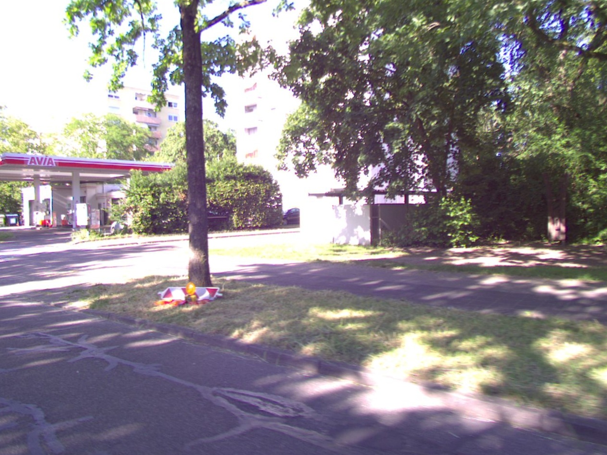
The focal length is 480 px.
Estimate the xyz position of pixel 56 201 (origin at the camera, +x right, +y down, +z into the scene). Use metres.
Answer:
(-26.29, -2.65, 48.57)

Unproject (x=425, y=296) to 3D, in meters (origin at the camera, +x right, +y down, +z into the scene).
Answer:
(2.01, 1.10, 8.29)

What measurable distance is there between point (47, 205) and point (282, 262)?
4707 cm

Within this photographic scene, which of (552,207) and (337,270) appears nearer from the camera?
(337,270)

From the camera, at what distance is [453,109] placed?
1560 cm

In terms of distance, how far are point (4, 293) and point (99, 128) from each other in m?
71.2

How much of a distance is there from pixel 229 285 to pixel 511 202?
13691 millimetres

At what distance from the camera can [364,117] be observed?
14.2 metres

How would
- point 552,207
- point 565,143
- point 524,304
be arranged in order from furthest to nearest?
point 565,143 > point 552,207 > point 524,304

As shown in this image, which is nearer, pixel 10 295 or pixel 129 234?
pixel 10 295

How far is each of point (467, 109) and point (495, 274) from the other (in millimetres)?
5009

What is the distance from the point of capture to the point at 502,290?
849cm

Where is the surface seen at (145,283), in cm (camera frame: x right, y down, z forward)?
(-334, 115, 990)

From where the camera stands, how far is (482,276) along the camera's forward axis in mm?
10076

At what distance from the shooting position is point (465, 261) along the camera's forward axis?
1361 cm

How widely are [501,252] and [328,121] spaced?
6.83 m

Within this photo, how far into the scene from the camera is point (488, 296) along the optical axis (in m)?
8.06

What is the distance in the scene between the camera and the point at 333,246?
741 inches

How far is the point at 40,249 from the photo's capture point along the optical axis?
21.8 metres

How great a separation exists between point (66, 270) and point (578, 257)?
1466 centimetres

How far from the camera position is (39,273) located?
12700mm

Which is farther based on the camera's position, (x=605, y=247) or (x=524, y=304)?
(x=605, y=247)

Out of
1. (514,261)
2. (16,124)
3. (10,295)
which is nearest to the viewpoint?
(10,295)
